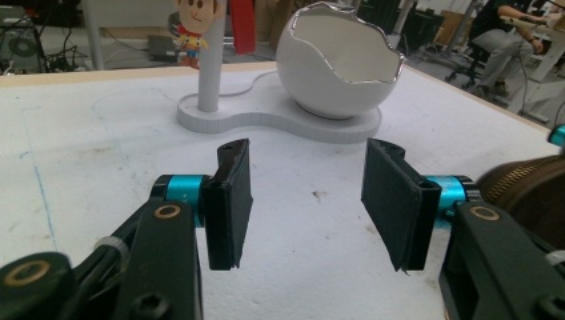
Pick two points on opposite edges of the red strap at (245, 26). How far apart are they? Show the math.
Actual span ≈ 1.9 cm
Edge pixels: (231, 27), (253, 26)
Apparent span = √((253 - 231)² + (27 - 26)²) = 22 px
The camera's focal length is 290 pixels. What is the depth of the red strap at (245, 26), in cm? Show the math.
Depth = focal length × actual span / apparent span = 290 × 1.9 / 22 = 25.0 cm
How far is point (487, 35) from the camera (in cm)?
265.4
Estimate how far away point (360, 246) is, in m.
0.206
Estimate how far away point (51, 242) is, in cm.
16.1
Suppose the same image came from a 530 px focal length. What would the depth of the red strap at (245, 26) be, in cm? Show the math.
Depth = focal length × actual span / apparent span = 530 × 1.9 / 22 = 45.8 cm
